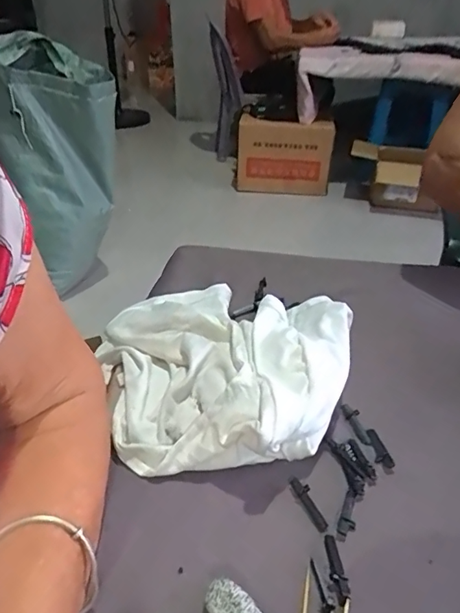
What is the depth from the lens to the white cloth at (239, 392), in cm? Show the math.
Opposite edges: (95, 357), (349, 357)
Actual size across the view ≈ 20.6 cm
Size in pixels = 349 - 95 = 254 px
Focal length ≈ 480 px
Distance from the camera = focal length * actual size / size in pixels = 480 * 20.6 / 254 = 38.9 cm
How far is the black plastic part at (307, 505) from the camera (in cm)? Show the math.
Opposite edges: (294, 477), (322, 533)
Actual size across the view ≈ 3.9 cm
Size in pixels = sqrt((322 - 294)^2 + (533 - 477)^2) = 63 px
Distance from the camera = focal length * actual size / size in pixels = 480 * 3.9 / 63 = 29.7 cm
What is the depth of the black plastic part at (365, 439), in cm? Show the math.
Opposite edges: (342, 404), (392, 469)
Actual size across the view ≈ 5.9 cm
Size in pixels = sqrt((392 - 342)^2 + (469 - 404)^2) = 82 px
Distance from the camera = focal length * actual size / size in pixels = 480 * 5.9 / 82 = 34.5 cm
